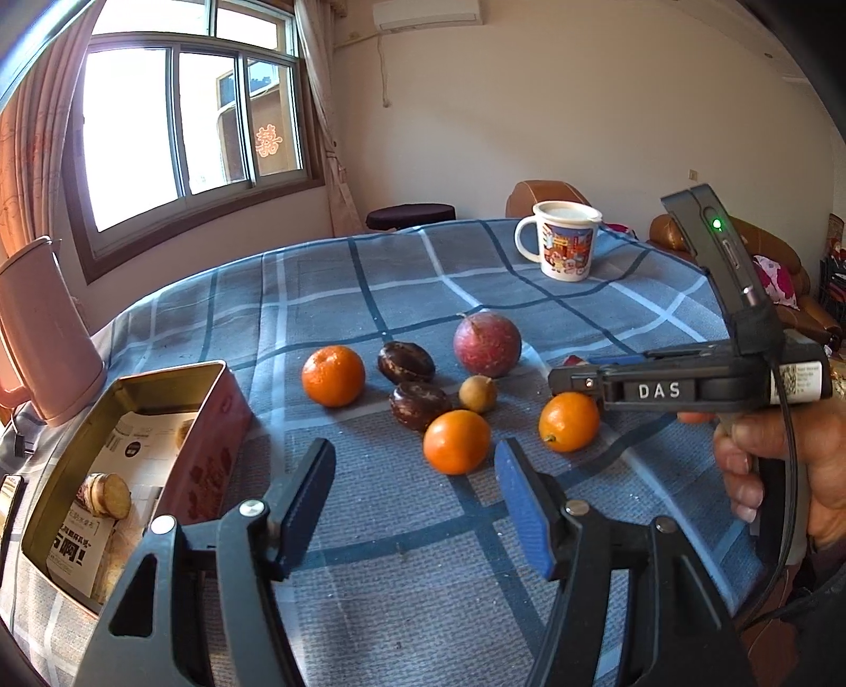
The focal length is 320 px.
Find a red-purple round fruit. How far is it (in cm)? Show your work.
Location: (487, 344)
Edges: (454, 337), (520, 350)
Apparent span = √((520 - 454)² + (350 - 337)²) = 67 px
Real span ≈ 5.0 cm
Depth = focal length · real span / apparent span = 320 · 5.0 / 67 = 23.9 cm
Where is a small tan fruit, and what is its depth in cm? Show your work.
Location: (477, 394)
Edges: (460, 388), (496, 400)
Apparent span = √((496 - 460)² + (400 - 388)²) = 38 px
Real span ≈ 2.6 cm
Depth = focal length · real span / apparent span = 320 · 2.6 / 38 = 21.9 cm
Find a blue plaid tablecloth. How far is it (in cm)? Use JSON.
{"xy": [402, 571], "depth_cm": 12.9}
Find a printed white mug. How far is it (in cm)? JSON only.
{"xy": [566, 246], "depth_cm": 36.8}
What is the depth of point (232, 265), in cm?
40.1
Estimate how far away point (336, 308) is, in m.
0.361
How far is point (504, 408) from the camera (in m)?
0.215
